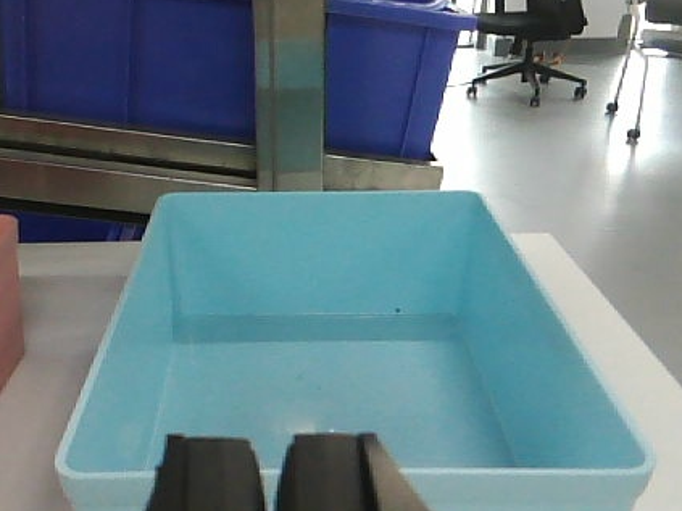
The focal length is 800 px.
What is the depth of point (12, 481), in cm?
45.3
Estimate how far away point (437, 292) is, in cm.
59.5
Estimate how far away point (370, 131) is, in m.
0.770
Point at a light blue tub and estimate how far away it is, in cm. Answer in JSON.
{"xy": [279, 315], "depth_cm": 60.9}
